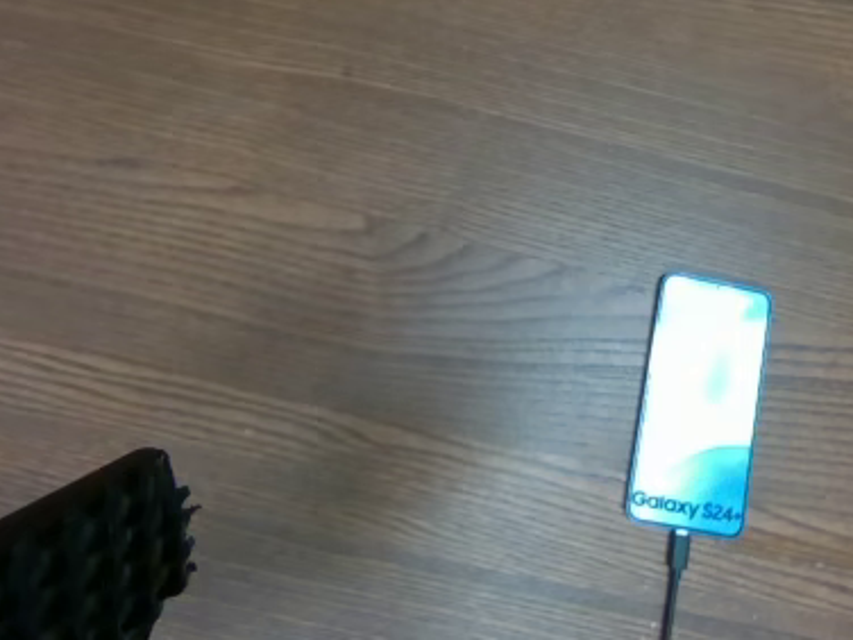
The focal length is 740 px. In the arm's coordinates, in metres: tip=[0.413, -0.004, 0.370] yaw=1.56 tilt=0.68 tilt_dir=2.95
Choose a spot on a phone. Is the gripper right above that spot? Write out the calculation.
Phone: pixel (702, 402)
Where the gripper would land: (446, 411)
Gap right in the image ≈ 0.163 m
Gap up in the image ≈ 0.007 m
Image right, in the arm's axes = (cos(yaw), sin(yaw)) = (cos(1.56), sin(1.56)) = (0.011, 1.000)
Image up, in the arm's axes = (-sin(yaw), cos(yaw)) = (-1.000, 0.011)
Move = gap right × image right + gap up × image up = 0.163 × (0.011, 1.000) + 0.007 × (-1.000, 0.011) = (-0.005, 0.163) m
New position = tip + move = (0.413, -0.004) + (-0.005, 0.163) = (0.408, 0.159) m
Length of the move = √((-0.005)² + 0.163²) = 0.163 m
Lined up (within 0.02 m)? 0.163 ≥ 0.02, so no
